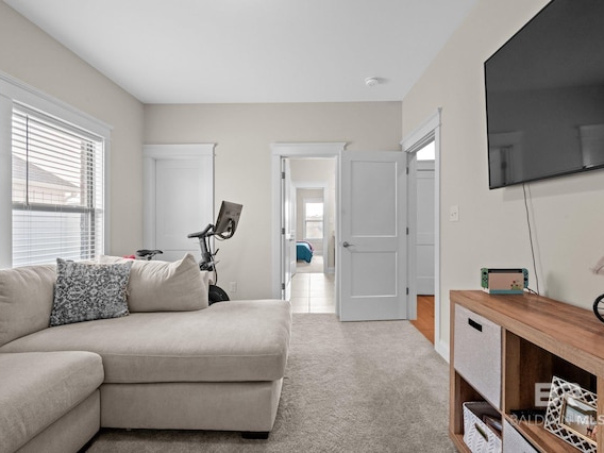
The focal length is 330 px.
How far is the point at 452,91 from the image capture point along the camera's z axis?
2622mm

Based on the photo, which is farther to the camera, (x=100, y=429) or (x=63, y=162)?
(x=63, y=162)

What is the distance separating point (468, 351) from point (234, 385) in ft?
3.85

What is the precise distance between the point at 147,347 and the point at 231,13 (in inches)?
89.7

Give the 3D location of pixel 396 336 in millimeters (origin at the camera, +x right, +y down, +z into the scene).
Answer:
(952, 1116, 3316)

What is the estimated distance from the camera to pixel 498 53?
71.4 inches

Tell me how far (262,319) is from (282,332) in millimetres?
210

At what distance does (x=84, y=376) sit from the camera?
1.54 metres

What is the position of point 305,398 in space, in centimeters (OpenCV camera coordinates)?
(2, 112, 213)

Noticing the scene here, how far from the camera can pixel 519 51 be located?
5.38 feet

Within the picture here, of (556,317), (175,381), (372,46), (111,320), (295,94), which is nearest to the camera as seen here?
(556,317)

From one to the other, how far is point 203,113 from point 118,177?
50.0 inches

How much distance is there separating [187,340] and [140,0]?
7.35 feet

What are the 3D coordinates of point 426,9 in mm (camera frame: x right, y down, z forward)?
(873, -1522, 2290)

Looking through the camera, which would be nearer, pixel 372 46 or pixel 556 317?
pixel 556 317

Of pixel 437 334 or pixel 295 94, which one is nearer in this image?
pixel 437 334

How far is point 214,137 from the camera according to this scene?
4078 millimetres

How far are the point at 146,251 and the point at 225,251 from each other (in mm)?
950

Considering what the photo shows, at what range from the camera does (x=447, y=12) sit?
7.63 feet

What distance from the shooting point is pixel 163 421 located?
1.72 m

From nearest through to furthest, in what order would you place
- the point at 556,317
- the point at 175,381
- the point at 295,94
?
the point at 556,317, the point at 175,381, the point at 295,94

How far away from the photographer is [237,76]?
3.33m

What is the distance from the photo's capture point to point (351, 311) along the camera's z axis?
12.6 feet
